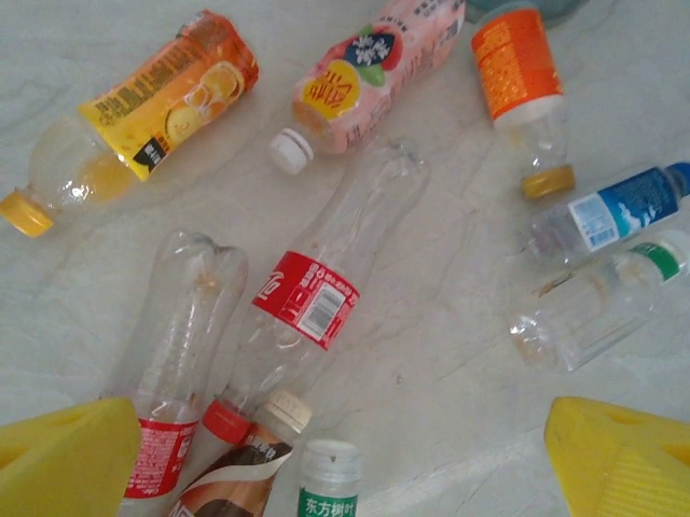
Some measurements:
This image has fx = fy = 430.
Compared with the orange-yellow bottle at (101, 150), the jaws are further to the right in the image.
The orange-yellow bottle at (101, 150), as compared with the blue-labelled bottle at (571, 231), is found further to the left in the image.
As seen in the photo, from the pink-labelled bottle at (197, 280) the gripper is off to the right.
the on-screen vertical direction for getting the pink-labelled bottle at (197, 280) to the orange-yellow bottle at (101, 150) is up
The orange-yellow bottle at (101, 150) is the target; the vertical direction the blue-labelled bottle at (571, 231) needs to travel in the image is up.
